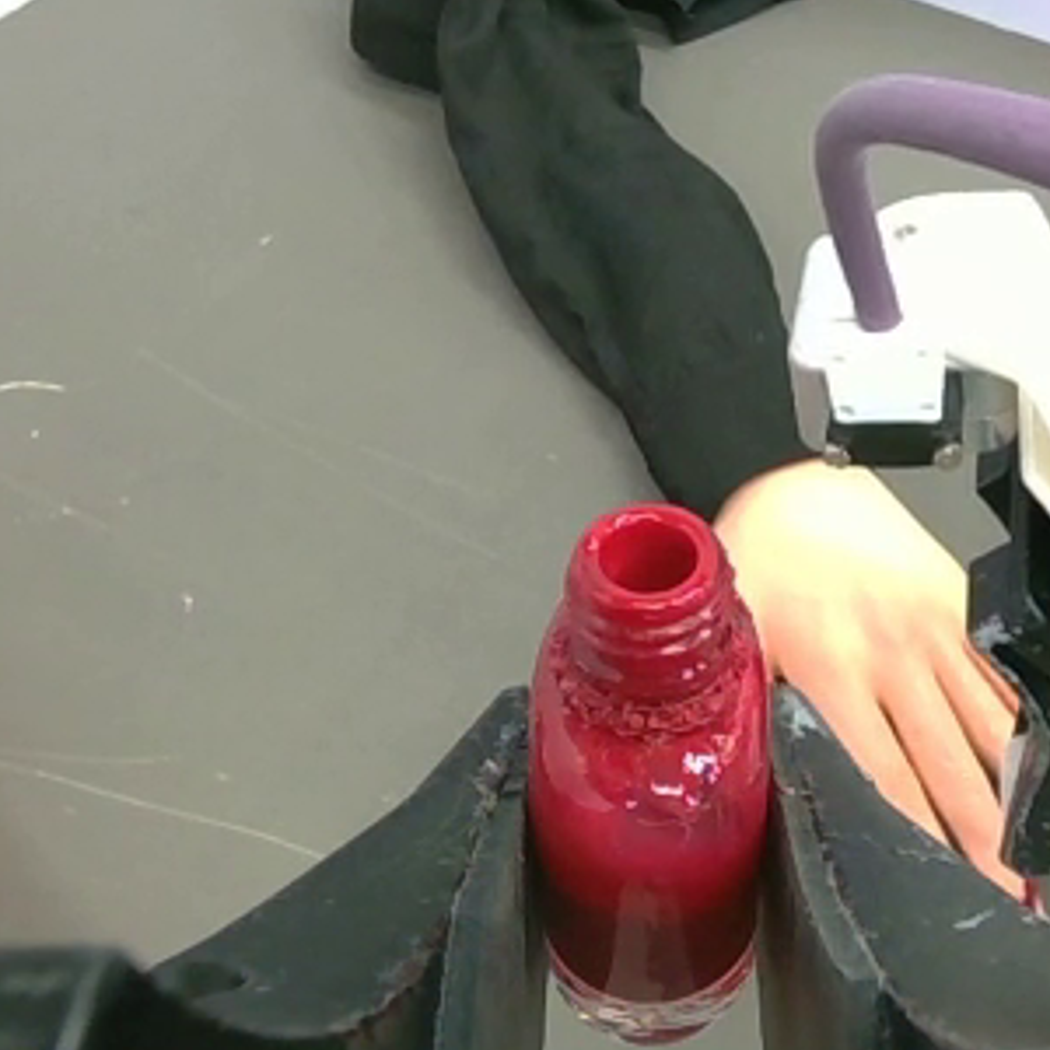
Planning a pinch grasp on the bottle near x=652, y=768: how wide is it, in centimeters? 1.9
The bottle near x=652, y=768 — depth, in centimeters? 10.2
